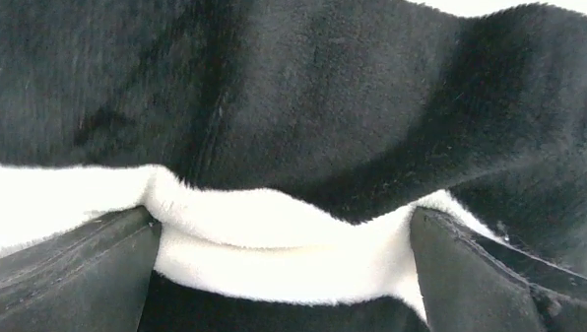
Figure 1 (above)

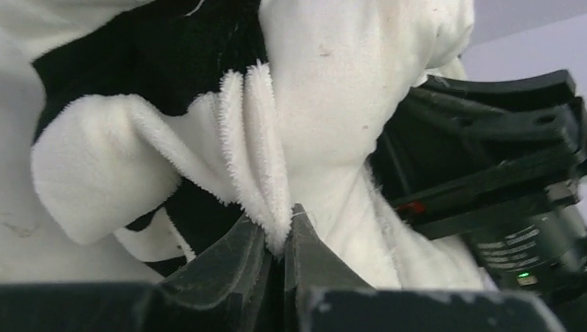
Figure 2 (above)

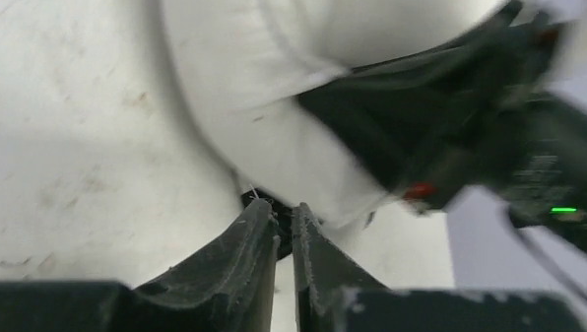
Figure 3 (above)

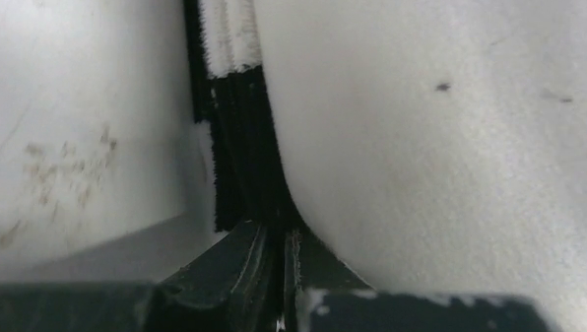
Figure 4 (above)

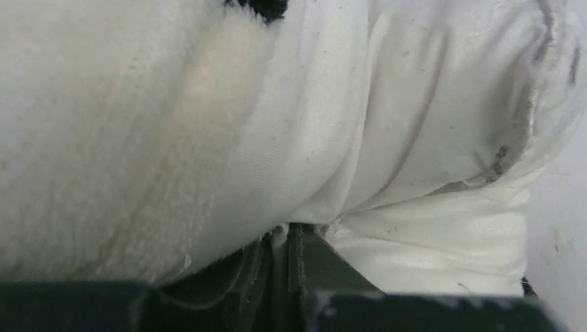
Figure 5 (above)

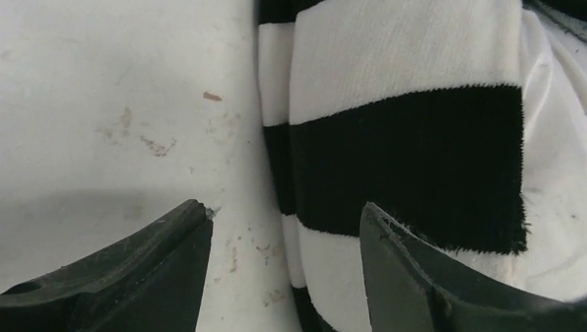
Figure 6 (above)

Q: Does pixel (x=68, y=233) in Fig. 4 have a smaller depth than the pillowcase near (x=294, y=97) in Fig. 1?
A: Yes
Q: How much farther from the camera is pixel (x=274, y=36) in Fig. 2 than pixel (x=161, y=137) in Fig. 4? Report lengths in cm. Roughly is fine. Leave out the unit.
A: 3
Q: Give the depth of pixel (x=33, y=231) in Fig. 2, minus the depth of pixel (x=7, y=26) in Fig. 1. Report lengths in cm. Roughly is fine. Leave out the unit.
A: 16
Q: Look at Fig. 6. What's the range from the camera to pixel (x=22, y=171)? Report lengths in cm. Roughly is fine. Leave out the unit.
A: 16
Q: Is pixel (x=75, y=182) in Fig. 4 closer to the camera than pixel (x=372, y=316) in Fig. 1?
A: Yes
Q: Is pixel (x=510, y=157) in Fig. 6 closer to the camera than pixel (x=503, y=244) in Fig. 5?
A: No
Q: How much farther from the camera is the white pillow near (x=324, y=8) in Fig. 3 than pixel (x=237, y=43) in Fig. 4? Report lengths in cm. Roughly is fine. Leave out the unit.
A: 11
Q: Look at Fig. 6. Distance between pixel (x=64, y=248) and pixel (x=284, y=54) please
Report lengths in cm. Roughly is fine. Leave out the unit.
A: 15
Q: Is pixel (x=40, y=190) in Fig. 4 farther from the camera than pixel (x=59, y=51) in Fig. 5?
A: Yes
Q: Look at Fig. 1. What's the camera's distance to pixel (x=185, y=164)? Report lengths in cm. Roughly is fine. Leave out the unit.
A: 13
